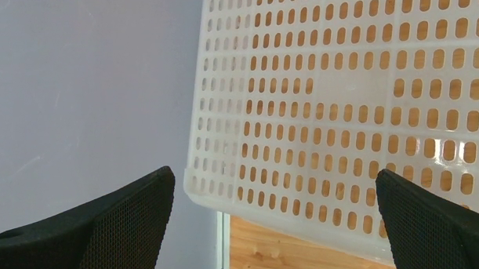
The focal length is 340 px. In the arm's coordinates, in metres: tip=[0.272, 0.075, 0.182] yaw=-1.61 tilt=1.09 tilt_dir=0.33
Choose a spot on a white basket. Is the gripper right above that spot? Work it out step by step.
White basket: pixel (400, 54)
Where the gripper would land: (361, 171)
Gap right in the image ≈ 0.028 m
Gap up in the image ≈ 0.081 m
Image right, in the arm's axes = (cos(yaw), sin(yaw)) = (cos(-1.61), sin(-1.61)) = (-0.039, -0.999)
Image up, in the arm's axes = (-sin(yaw), cos(yaw)) = (0.999, -0.039)
Move = gap right * image right + gap up * image up = 0.028 * (-0.039, -0.999) + 0.081 * (0.999, -0.039) = (0.080, -0.031) m
New position = tip + move = (0.272, 0.075) + (0.080, -0.031) = (0.352, 0.044) m
Distance to move = sqrt(0.080^2 + (-0.031)^2) = 0.086 m
Lined up (within 0.02 m)? 0.086 >= 0.02, so no
